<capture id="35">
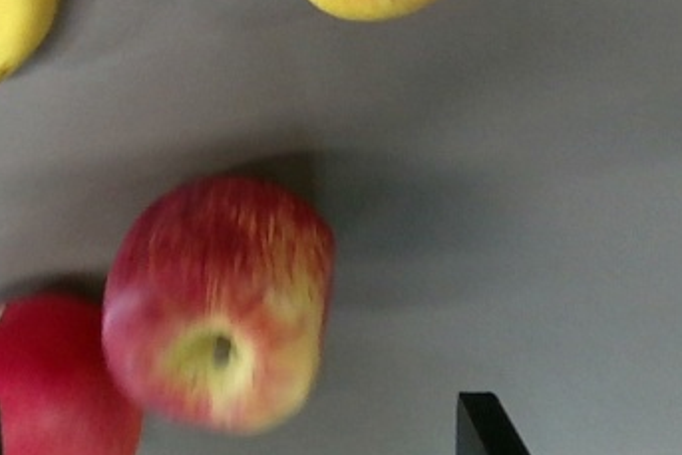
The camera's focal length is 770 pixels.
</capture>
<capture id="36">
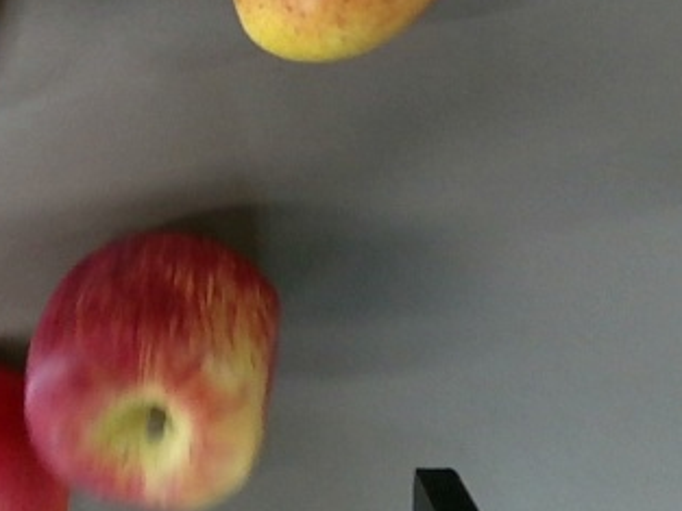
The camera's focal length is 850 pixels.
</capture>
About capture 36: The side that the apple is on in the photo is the left.
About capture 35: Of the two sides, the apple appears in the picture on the left.
